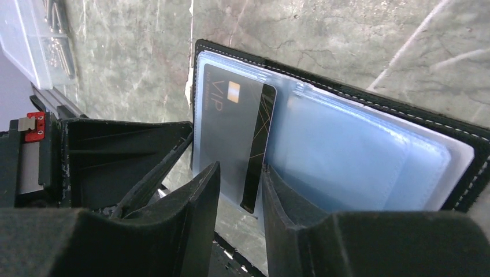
How far do the fingertips need to slide left or right to match up with the black cover at (474, 135) (centimeters)?
Right: 8.3 cm
